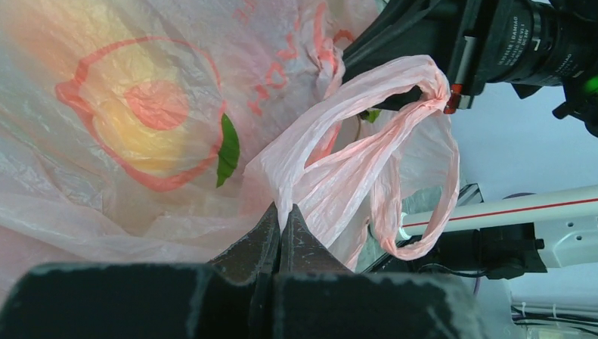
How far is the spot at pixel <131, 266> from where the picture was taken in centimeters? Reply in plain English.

3.4 cm, roughly.

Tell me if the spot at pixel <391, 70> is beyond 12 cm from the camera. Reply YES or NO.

YES

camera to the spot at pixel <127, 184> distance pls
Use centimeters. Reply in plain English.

Looks like 24.0 cm.

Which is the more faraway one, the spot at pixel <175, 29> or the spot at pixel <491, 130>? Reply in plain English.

The farther one is the spot at pixel <491, 130>.

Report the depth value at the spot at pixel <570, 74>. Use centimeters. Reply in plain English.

Its depth is about 23.5 cm.

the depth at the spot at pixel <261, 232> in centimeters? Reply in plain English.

It's roughly 10.3 cm from the lens.

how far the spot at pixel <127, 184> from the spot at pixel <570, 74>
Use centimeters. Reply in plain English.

About 33.4 cm apart.

